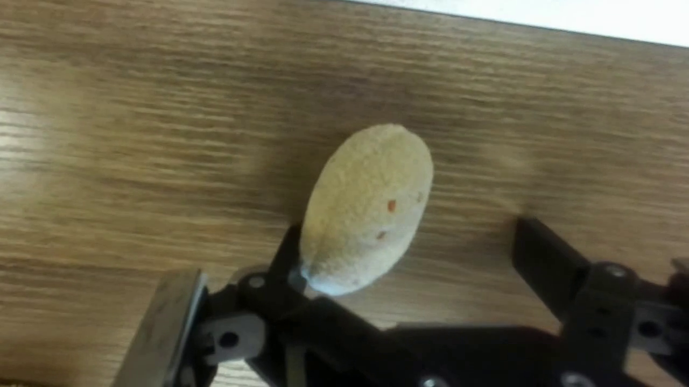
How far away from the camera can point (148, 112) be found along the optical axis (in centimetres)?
14.0

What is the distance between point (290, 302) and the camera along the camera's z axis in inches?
4.04

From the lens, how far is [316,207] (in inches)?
5.13

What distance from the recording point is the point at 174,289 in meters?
0.11

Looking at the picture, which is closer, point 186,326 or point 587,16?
point 186,326

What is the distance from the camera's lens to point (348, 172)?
4.92 inches

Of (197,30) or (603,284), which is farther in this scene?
(197,30)

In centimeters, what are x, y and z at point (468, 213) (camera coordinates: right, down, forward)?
(4.9, 0.7, 15.5)

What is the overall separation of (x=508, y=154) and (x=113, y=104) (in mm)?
144

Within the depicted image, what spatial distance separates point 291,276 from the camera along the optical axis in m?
0.12

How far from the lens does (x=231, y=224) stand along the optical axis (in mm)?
153

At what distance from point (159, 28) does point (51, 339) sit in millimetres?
138

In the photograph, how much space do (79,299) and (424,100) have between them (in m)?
0.16

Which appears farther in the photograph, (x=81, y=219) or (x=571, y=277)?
(x=81, y=219)

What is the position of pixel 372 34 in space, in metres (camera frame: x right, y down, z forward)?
(0.010, -0.054, 0.133)

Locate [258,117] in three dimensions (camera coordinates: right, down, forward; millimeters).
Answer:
(-31, -27, 141)

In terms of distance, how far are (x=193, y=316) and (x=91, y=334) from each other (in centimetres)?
10.3

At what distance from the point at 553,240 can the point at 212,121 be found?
12.5 cm

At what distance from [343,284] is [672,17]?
143 mm

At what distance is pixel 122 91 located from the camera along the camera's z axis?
137 mm

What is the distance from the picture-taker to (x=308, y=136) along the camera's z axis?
0.14m

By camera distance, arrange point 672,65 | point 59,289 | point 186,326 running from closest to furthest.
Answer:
point 186,326
point 672,65
point 59,289

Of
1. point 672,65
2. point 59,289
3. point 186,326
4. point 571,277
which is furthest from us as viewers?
point 59,289
